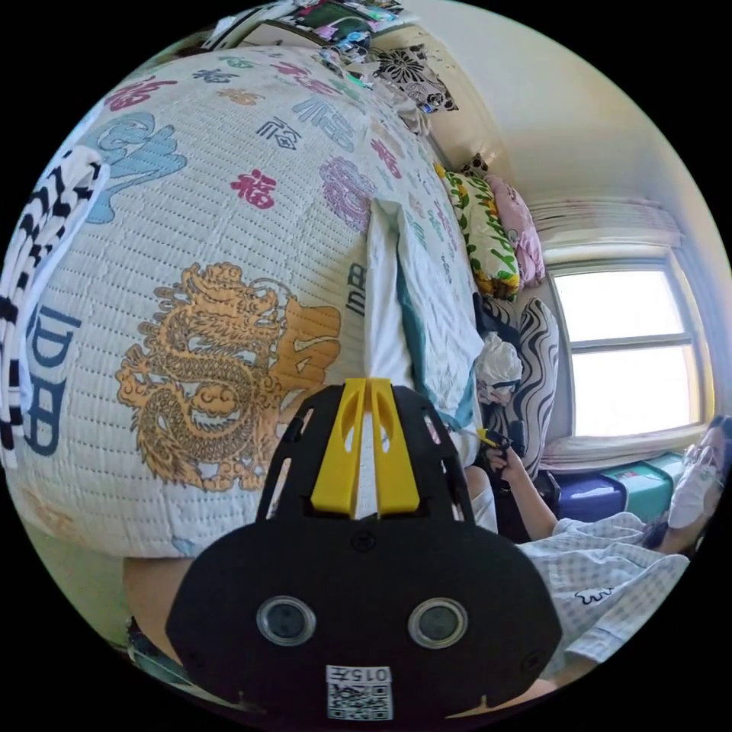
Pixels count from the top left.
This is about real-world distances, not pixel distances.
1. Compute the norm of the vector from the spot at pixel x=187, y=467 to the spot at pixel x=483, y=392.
84.0 cm
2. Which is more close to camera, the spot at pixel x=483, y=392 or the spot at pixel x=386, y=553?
the spot at pixel x=386, y=553
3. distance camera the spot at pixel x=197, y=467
9.6 cm
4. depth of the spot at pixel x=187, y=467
9.1 cm
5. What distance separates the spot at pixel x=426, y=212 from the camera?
46.7 cm
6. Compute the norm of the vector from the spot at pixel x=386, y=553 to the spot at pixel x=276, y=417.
13.0 cm
